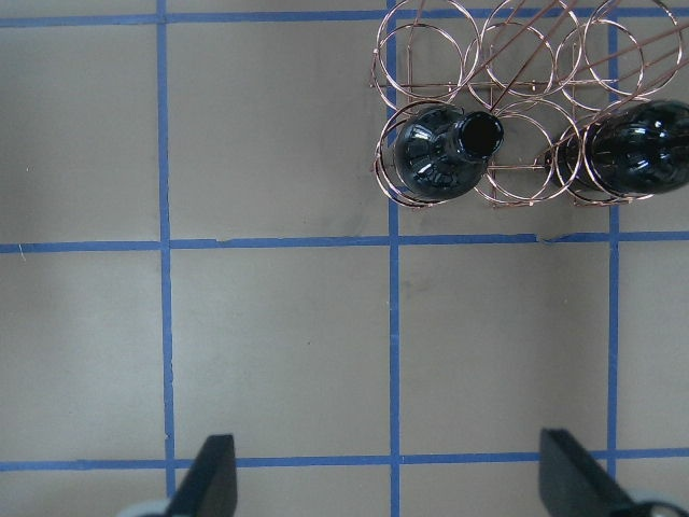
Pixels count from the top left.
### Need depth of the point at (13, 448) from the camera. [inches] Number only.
21.3

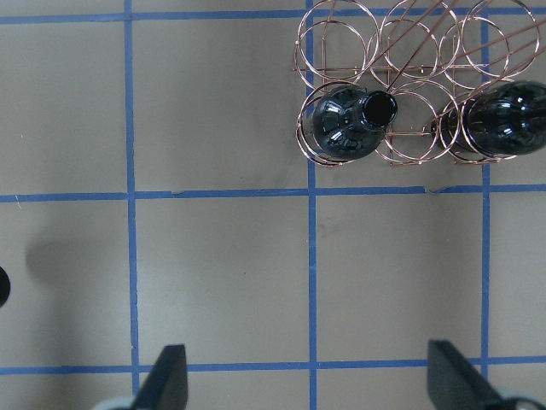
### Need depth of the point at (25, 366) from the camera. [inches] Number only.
21.4

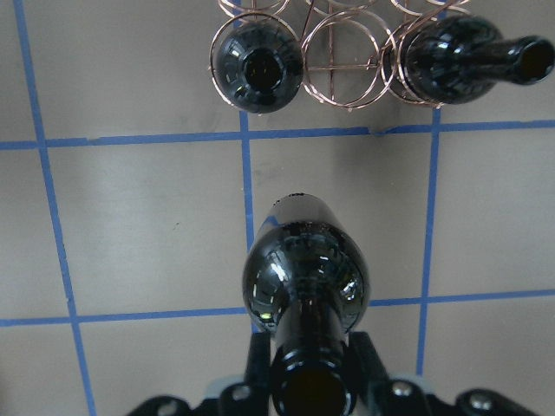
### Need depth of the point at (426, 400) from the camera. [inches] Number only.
4.2

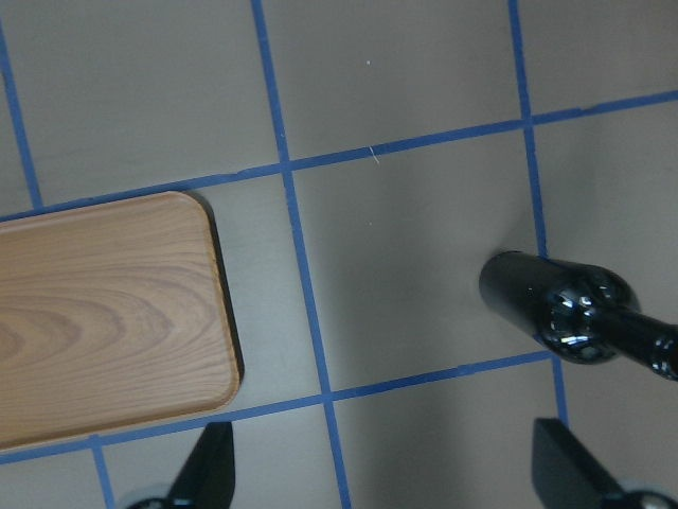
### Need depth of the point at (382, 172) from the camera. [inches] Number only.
19.1

